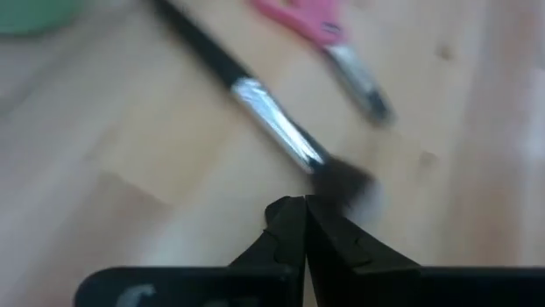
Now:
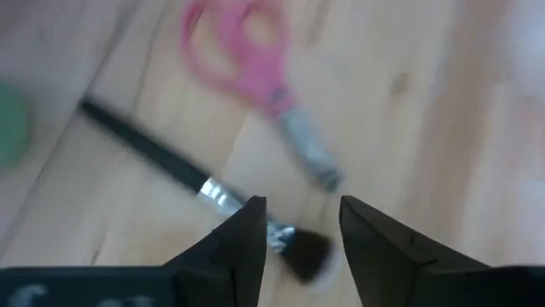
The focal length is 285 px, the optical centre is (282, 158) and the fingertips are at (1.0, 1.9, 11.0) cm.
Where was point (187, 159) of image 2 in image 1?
[231, 56]
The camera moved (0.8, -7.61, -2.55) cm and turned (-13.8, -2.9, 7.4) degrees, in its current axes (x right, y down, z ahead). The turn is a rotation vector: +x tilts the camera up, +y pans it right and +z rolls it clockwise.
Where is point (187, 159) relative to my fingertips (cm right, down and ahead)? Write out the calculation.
Same point in image 1: (231, 56)
Lens distortion: small
With the camera's turn undone = (231, 56) rotated by (13.8, 2.9, -7.4) degrees = (222, -21)
Parallax in y = -21 - 159 = -180 px
Pixels from centre = -21 - 158 = -179 px
Depth = (focal length × move down - pixels from centre × move ahead) / parallax = (285 × (-7.61) - (-179) × (-2.55)) / (-180) = (-2168.85 - 456.45) / (-180) = -2625.3 / (-180) = 14.6 cm
Right of the camera = (x - centre x) × depth / focal length = (187 - 282) × 14.6 / 285 = -4.9 cm
Down from the camera = (y - centre y) × depth / focal length = (159 - 158) × 14.6 / 285 = 0.1 cm
From the fingertips = (right, down, depth) - fingertips = (-4.9, 0.1, 14.6) - (1.0, 1.9, 11.0) = (-5.9, -1.8, 3.6) cm
If I closed now, would that point be between the fingertips? no
